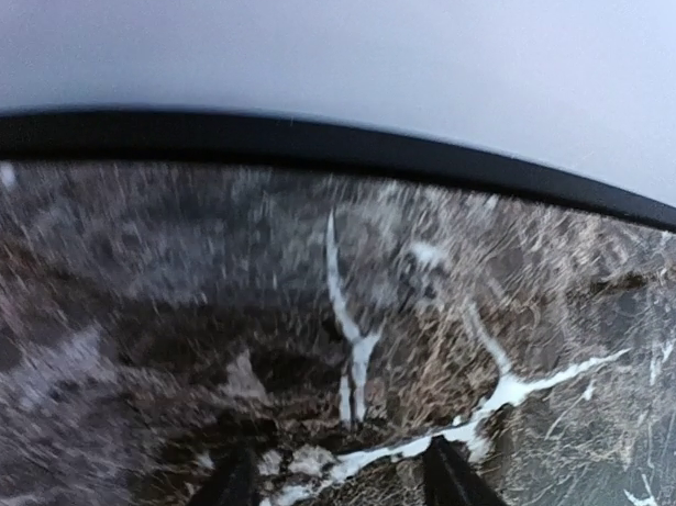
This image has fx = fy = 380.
Checking the spot at pixel x=449, y=360 against the spot at pixel x=566, y=339, the one with less depth is the spot at pixel x=449, y=360.
From the viewpoint of this photo, the spot at pixel x=394, y=251 is 5.4 inches away.
Going straight from the spot at pixel x=449, y=360 to the spot at pixel x=114, y=21 covers 6.6 inches.
Relative to the camera, the spot at pixel x=114, y=21 sits at a depth of 3.6 inches.
